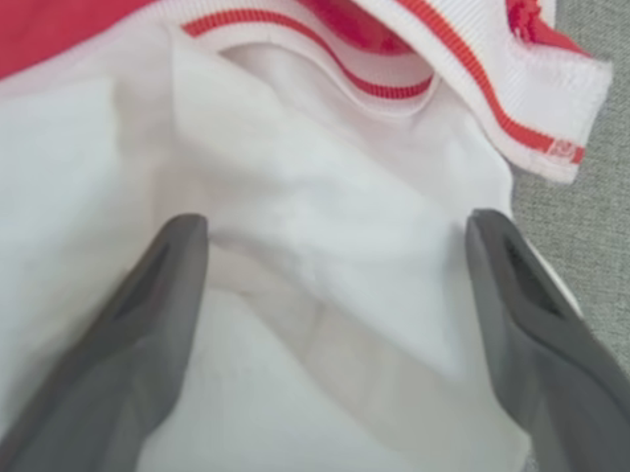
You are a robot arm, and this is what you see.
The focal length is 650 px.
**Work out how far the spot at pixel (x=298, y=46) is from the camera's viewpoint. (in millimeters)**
Around 129 millimeters.

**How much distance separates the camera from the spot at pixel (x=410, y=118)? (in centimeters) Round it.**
13 centimeters or so.

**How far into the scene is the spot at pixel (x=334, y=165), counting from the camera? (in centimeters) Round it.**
That's 11 centimeters.

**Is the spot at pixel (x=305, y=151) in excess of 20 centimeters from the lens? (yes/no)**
No.

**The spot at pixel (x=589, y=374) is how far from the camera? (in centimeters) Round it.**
Estimated at 8 centimeters.

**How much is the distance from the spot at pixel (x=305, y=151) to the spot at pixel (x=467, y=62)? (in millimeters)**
approx 38 millimeters

